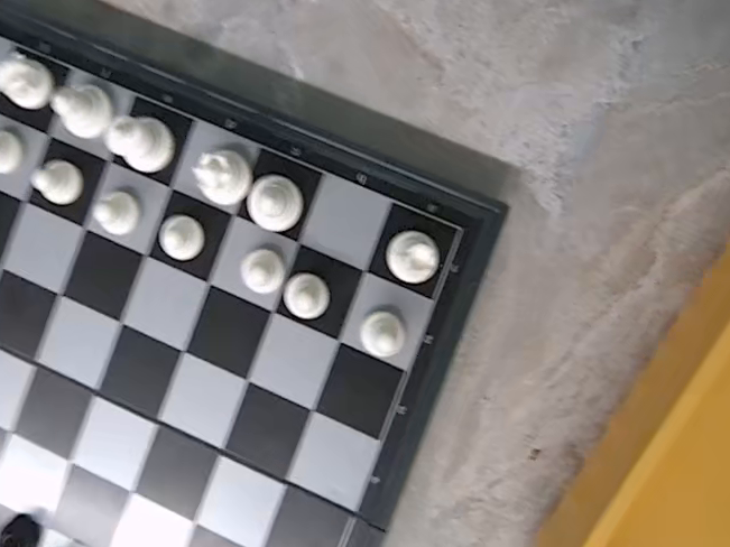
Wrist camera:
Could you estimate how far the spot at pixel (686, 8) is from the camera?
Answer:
317mm
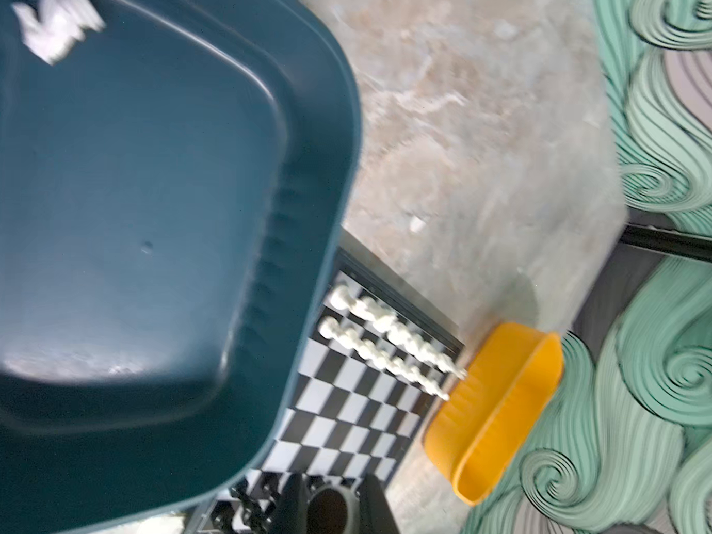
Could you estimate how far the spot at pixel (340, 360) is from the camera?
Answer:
299mm
